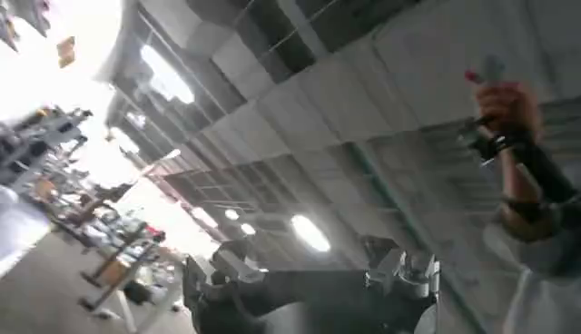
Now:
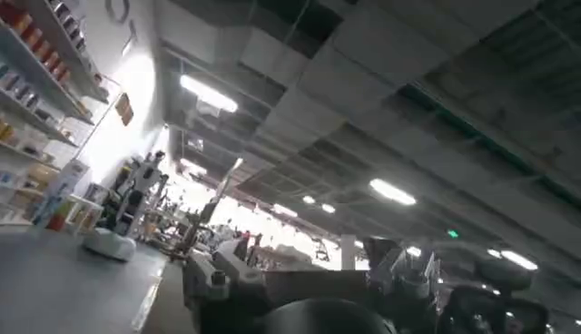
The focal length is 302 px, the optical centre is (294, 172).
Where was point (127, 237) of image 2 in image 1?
[9, 188]
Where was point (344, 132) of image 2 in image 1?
[285, 163]
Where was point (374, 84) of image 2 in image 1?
[324, 130]
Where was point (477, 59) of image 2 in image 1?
[415, 143]
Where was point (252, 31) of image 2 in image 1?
[233, 35]
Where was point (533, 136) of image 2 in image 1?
[437, 224]
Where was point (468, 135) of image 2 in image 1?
[389, 204]
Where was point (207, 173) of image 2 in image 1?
[138, 152]
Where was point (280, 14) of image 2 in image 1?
[264, 33]
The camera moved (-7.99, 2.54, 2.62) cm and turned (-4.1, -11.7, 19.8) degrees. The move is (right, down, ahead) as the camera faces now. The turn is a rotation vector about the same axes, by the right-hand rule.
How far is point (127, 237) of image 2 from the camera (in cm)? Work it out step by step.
In image 1: (9, 188)
Lens distortion: small
Corrected for the turn = (9, 188) rotated by (4.1, 11.7, -19.8) degrees = (124, 238)
Shift in x = 124 - 127 = -3 px, too small to triangulate
Estimated depth: about 460.8 cm
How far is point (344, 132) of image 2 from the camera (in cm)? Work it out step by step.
In image 1: (285, 163)
Lens distortion: small
Corrected for the turn = (285, 163) rotated by (4.1, 11.7, -19.8) degrees = (340, 134)
Shift in x = 340 - 344 = -4 px, too small to triangulate
Estimated depth: about 609.5 cm
